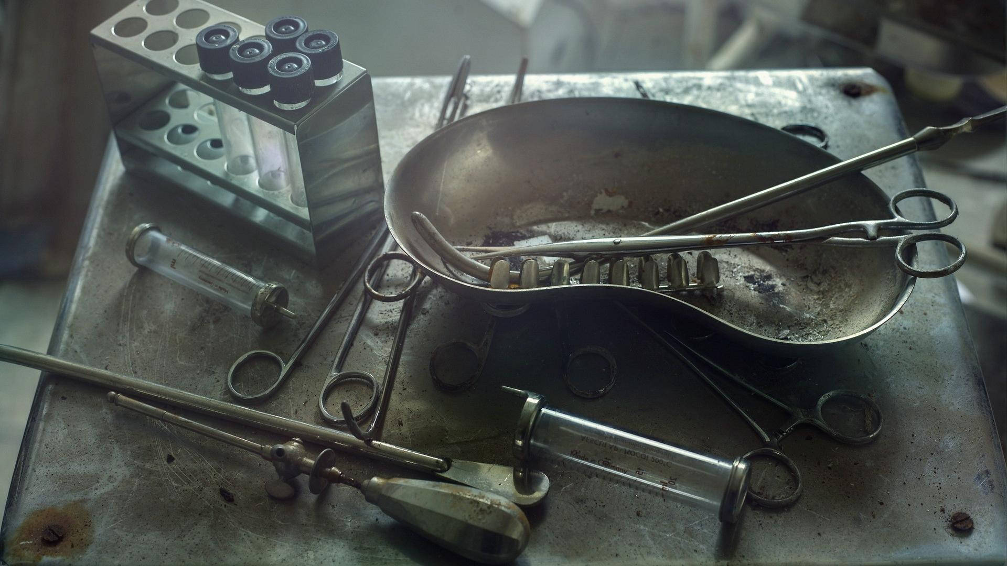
What's the biggest dimension of the metal basin in millimetres? 254
What's the biggest dimension of the surgical scissors at pixel (772, 237) in millimetres? 206
need width of the glass vial at pixel (236, 139)
(Unit: millimetres) 14
Pick the farther one: the glass vial at pixel (236, 139) or the surgical scissors at pixel (772, 237). glass vial
